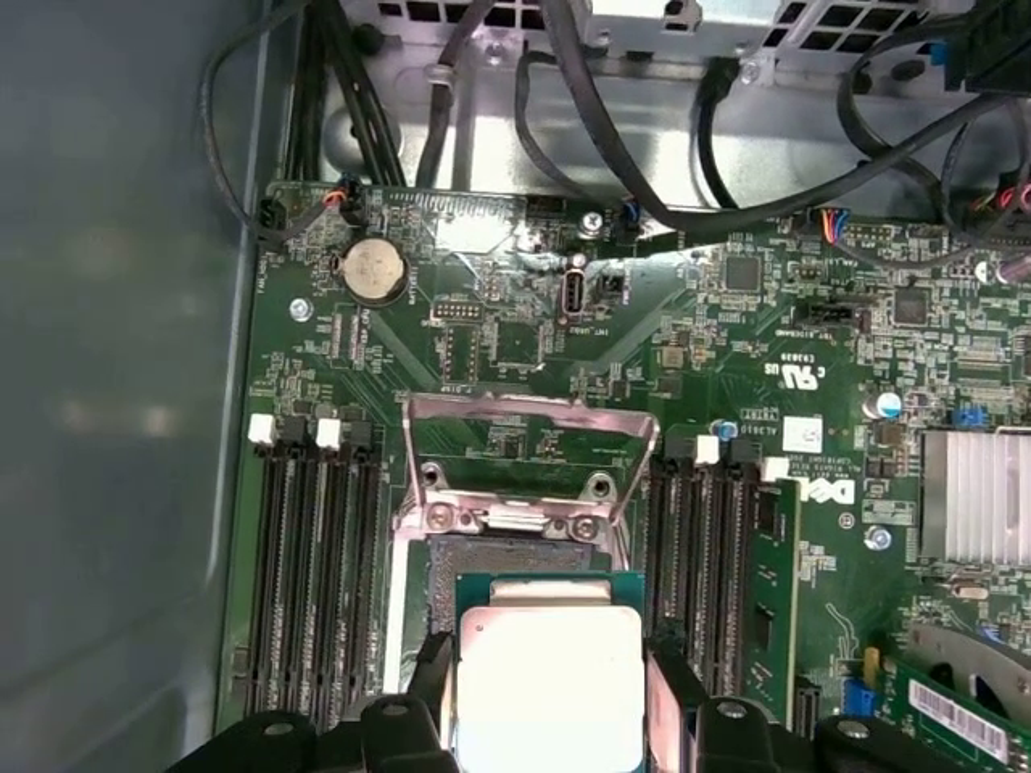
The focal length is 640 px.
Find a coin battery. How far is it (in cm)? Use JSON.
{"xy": [374, 271], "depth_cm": 20.7}
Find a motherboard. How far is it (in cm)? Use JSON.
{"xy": [482, 347], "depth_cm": 21.2}
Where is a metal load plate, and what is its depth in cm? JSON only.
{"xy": [532, 438], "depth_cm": 21.0}
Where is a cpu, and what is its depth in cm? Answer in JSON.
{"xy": [548, 688], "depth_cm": 14.6}
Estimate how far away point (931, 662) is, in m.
0.176
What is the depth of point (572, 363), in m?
0.213
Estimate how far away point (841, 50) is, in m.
0.225
